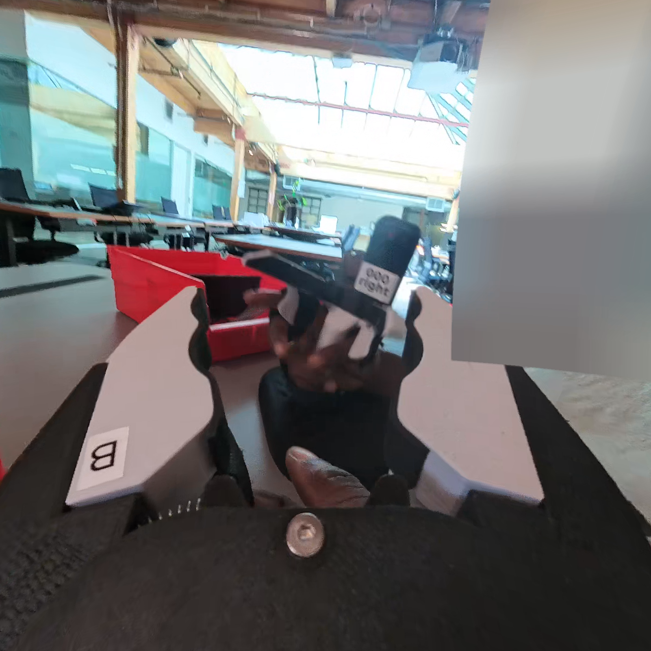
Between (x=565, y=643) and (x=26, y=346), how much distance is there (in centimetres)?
48.3

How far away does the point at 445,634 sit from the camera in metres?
0.043

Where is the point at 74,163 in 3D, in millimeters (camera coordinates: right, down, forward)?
(-3827, -2465, 4675)

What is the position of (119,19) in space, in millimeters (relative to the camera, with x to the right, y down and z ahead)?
(-2445, -3619, 3571)

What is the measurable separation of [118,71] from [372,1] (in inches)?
122.53

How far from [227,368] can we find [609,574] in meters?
0.372

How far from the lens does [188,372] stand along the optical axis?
89 millimetres

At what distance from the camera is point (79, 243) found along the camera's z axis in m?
4.702

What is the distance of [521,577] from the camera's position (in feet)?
0.157

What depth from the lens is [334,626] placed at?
0.043 metres

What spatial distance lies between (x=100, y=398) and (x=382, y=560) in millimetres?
73

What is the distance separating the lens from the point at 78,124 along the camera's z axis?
4.613m

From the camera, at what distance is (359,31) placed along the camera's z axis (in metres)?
3.545

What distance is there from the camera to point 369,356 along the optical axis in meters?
0.243

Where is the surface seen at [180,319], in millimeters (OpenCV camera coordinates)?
(-51, -2, 112)

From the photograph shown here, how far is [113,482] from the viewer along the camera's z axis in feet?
0.201

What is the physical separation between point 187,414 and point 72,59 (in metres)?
6.751
